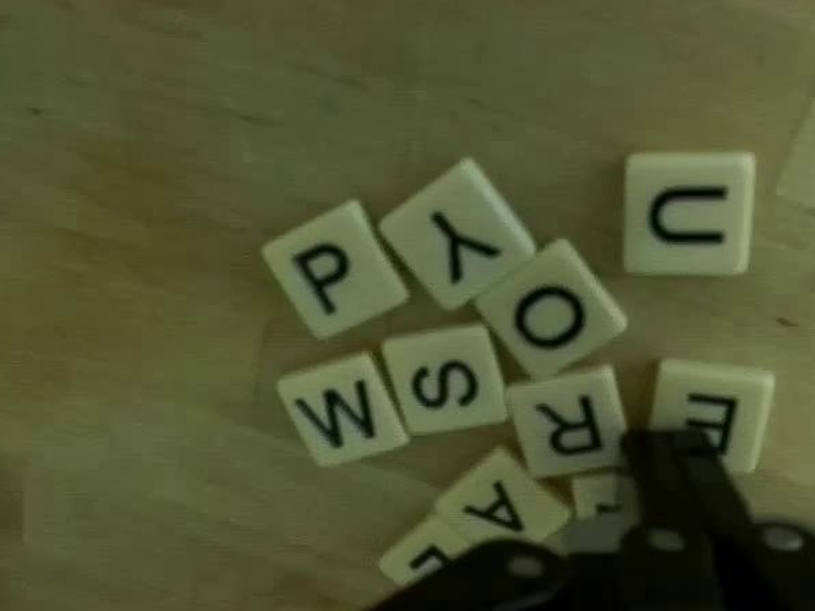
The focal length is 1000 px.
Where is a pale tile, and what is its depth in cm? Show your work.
Position in the image: (553, 312)
Edge pixels: (508, 346), (597, 280)
Span in pixels = √((597 - 508)² + (346 - 280)²) = 111 px
Real span ≈ 1.8 cm
Depth = focal length · real span / span in pixels = 1000 · 1.8 / 111 = 16.2 cm
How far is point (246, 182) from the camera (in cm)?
16.4
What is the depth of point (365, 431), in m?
0.178
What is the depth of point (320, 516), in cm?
19.5
